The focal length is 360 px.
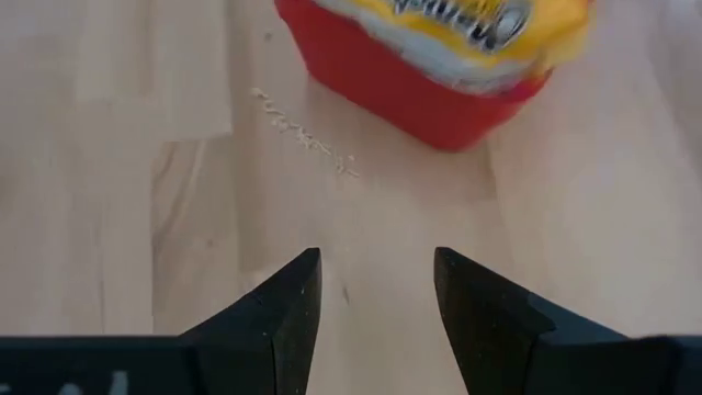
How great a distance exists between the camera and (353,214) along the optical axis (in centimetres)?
18.7

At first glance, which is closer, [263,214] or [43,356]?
[43,356]

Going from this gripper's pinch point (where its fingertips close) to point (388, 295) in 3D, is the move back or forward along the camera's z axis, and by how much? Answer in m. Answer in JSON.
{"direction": "forward", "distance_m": 0.067}

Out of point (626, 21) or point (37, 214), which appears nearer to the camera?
point (37, 214)

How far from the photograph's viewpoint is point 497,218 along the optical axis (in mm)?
185

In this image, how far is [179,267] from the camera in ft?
0.593

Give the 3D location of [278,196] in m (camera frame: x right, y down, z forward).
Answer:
(-0.038, -0.002, 0.190)

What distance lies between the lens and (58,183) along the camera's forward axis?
19.4 cm

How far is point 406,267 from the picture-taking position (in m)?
0.179

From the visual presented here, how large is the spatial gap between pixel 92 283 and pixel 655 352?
21.7 cm

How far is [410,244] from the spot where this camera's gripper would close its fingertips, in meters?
0.076

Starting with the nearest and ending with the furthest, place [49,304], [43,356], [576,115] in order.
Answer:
1. [43,356]
2. [49,304]
3. [576,115]

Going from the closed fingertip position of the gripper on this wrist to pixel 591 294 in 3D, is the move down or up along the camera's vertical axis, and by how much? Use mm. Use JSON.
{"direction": "down", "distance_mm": 29}

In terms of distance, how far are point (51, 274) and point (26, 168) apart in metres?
0.065

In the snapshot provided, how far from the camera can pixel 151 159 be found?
197mm

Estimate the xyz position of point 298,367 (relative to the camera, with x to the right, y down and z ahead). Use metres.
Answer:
(-0.011, 0.036, 0.076)

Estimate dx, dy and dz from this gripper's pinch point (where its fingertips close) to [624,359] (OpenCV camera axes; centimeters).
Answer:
(2.3, 0.1, -6.7)

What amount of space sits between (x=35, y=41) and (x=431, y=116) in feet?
0.812

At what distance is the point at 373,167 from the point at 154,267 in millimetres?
125

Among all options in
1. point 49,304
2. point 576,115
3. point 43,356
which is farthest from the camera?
point 576,115

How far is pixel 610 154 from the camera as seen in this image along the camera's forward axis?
19.5cm

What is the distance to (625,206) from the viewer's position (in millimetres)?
187

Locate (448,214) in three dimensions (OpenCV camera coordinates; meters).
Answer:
(0.052, 0.008, 0.186)

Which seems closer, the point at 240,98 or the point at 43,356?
the point at 43,356

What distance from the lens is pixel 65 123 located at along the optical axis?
20.4cm

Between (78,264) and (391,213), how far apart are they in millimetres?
164

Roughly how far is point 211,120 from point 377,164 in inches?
3.89
